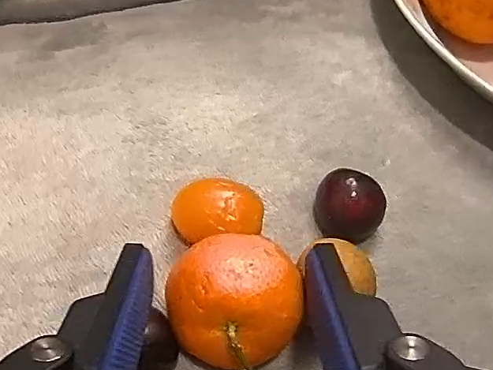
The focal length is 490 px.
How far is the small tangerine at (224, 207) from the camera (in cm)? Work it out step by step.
Physical size ≈ 2.8 cm
Edge pixels: (170, 216), (262, 201)
Size in pixels = √((262 - 170)² + (216 - 201)²) = 93 px
Depth = focal length · physical size / size in pixels = 490 · 2.8 / 93 = 14.8 cm
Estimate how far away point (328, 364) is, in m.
0.088
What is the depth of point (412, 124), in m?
0.195
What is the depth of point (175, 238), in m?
0.150
